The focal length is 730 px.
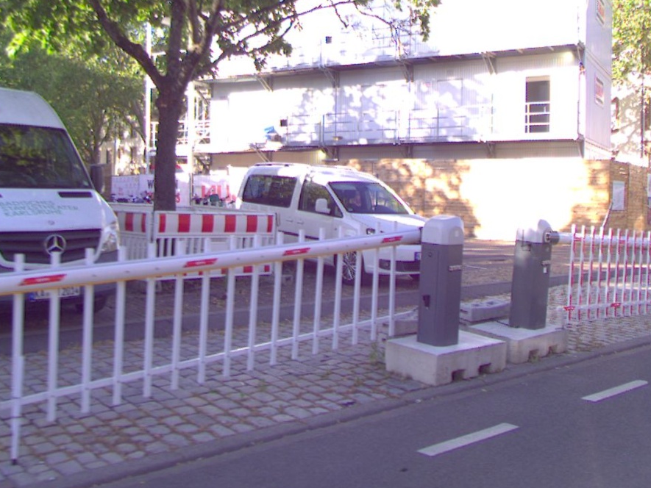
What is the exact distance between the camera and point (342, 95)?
2733 centimetres

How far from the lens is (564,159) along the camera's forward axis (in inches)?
871

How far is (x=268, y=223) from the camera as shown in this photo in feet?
36.4

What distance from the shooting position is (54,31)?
10664 millimetres

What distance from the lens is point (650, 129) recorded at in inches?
1692

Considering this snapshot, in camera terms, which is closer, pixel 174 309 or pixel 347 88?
pixel 174 309

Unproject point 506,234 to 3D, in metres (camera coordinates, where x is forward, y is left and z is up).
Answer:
(23.36, -5.73, 0.33)

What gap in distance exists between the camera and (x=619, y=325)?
9197 mm

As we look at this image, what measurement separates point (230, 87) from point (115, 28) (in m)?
19.7

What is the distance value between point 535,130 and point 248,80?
1202 cm

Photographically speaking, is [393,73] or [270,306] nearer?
[270,306]

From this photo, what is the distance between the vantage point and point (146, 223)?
32.0ft

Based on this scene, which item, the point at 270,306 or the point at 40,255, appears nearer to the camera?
the point at 40,255

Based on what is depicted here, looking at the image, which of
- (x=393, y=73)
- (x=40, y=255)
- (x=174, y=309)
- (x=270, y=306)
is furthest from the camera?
(x=393, y=73)

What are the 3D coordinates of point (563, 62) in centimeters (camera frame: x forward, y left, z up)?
(2341, -768, 566)

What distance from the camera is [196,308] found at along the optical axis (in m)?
8.85

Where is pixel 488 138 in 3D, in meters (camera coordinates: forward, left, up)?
(23.70, -5.28, 3.31)

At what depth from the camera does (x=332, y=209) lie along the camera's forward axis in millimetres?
11835

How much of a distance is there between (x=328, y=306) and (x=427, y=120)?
17.3m

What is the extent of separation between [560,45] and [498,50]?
1979mm

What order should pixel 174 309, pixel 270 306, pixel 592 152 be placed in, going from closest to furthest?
pixel 174 309
pixel 270 306
pixel 592 152

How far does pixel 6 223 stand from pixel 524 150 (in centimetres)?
2000

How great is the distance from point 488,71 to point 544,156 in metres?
3.90
